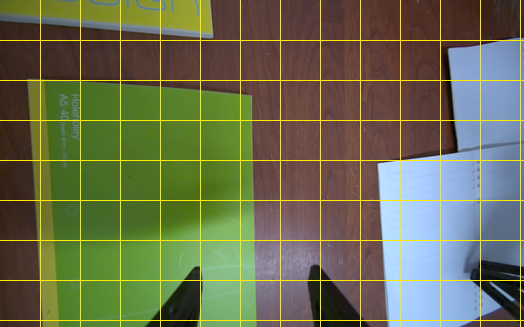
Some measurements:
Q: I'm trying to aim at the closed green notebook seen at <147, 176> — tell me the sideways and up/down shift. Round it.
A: 8cm left; 2cm up
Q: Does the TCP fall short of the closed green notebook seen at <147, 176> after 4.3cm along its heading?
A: yes
